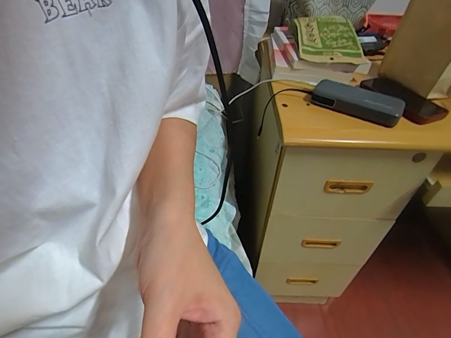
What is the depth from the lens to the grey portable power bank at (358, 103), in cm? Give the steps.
Edge pixels: (313, 89), (402, 115)
Actual span across the view ~ 18.1 cm
Span in the image = sqrt((402 - 313)**2 + (115 - 89)**2) = 93 px
Focal length ~ 290 px
Distance = focal length * actual span / span in the image = 290 * 18.1 / 93 = 56.4 cm
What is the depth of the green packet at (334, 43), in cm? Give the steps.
Edge pixels: (297, 43), (360, 43)
Actual span across the view ~ 15.3 cm
Span in the image = 360 - 297 = 63 px
Distance = focal length * actual span / span in the image = 290 * 15.3 / 63 = 70.4 cm
